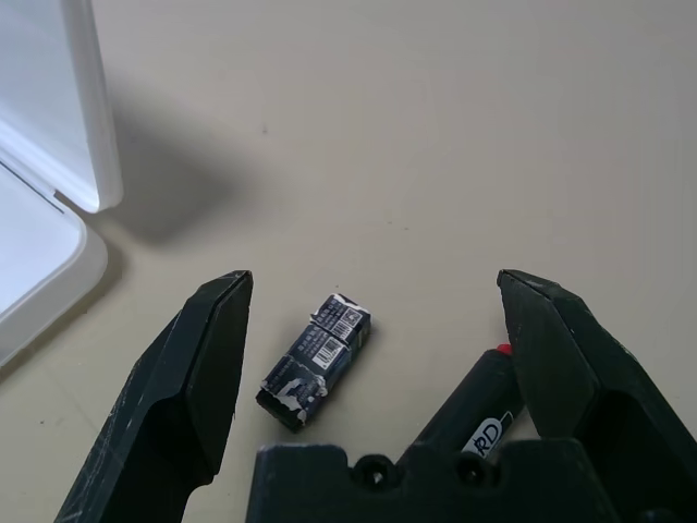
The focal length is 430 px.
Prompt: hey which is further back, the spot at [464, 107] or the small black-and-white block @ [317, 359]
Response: The spot at [464, 107]

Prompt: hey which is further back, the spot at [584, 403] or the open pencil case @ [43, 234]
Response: The open pencil case @ [43, 234]

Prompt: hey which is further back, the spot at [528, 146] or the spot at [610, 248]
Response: The spot at [528, 146]

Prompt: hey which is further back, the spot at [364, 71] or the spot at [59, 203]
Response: The spot at [364, 71]

